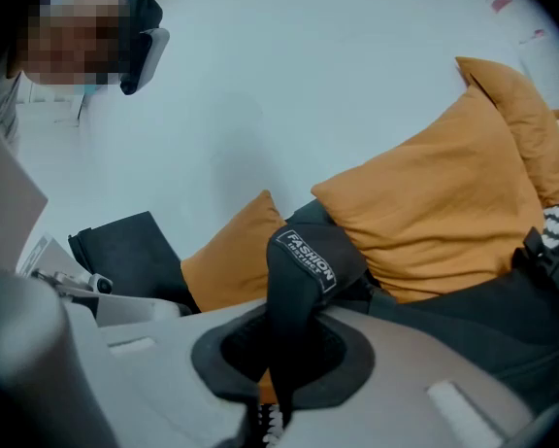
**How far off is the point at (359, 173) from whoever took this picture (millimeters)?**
207 mm

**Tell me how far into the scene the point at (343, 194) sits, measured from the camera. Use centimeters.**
21.8 cm

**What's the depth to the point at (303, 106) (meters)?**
0.331 m

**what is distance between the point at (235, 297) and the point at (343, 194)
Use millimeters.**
307 mm

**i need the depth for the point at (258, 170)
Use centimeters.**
41.4 cm

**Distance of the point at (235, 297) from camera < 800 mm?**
yes

